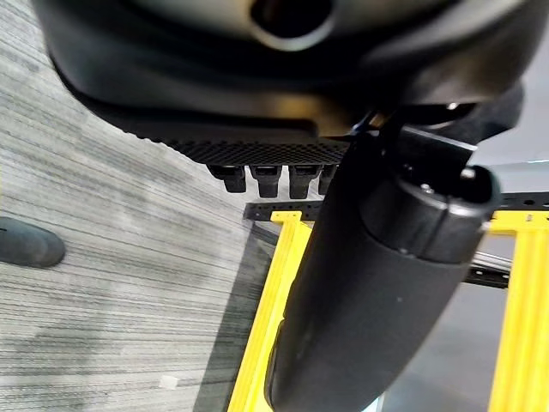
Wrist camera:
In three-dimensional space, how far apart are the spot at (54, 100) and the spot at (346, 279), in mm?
About 592 mm
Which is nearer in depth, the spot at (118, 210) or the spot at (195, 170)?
The spot at (118, 210)
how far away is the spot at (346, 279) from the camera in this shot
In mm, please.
About 74 mm
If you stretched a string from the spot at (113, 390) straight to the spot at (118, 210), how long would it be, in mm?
About 354 mm
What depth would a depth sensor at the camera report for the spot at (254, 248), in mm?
About 723 mm
